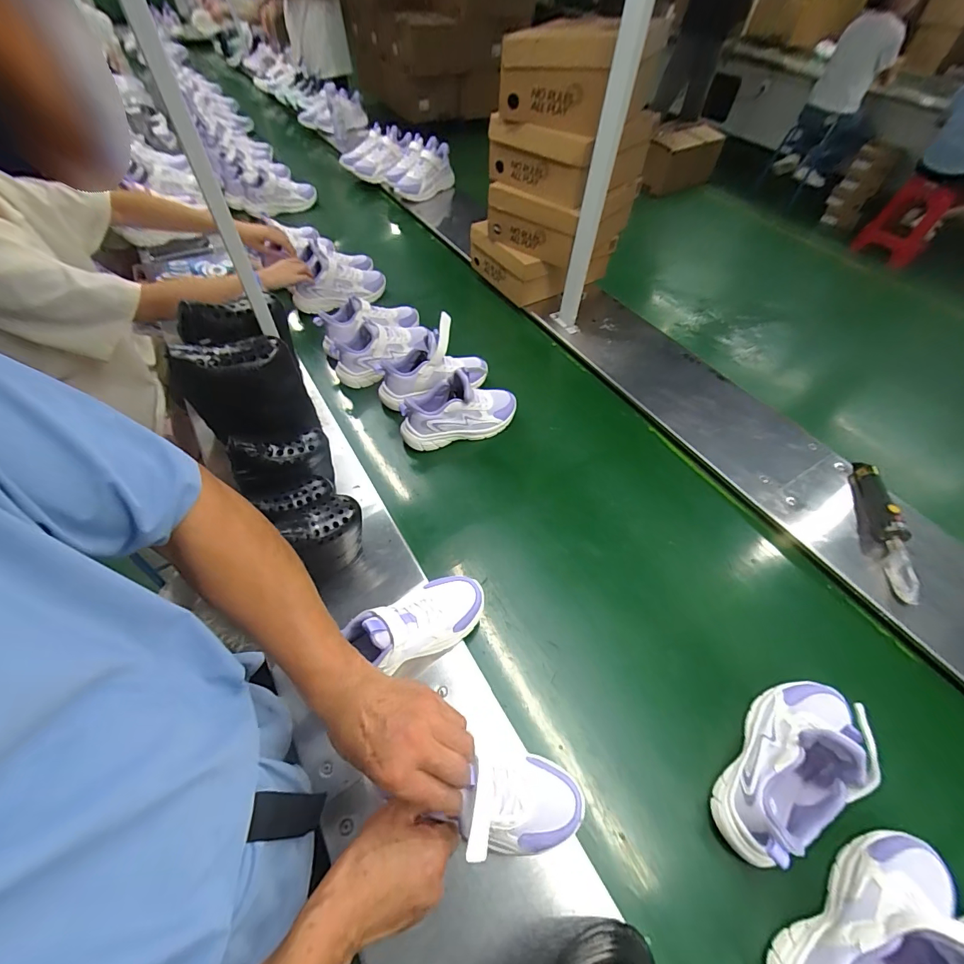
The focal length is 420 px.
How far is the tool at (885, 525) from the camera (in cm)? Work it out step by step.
Edge pixels: (855, 462), (914, 606)
True span parallel to the image plane: about 26.0 cm
Apparent span = sqrt((914 - 855)^2 + (606 - 462)^2) = 156 px
Distance from the camera = focal length * true span / apparent span = 420 * 26.0 / 156 = 70.0 cm
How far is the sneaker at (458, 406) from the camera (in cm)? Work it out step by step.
Edge pixels: (400, 426), (516, 400)
True span parallel to the image plane: about 23.5 cm
Apparent span = sqrt((516 - 400)^2 + (426 - 400)^2) = 119 px
Distance from the camera = focal length * true span / apparent span = 420 * 23.5 / 119 = 82.9 cm
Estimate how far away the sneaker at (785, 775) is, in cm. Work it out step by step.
Edge pixels: (719, 834), (861, 704)
True span parallel to the image plane: about 22.5 cm
Apparent span = sqrt((861 - 719)^2 + (834 - 704)^2) = 193 px
Distance from the camera = focal length * true span / apparent span = 420 * 22.5 / 193 = 49.0 cm
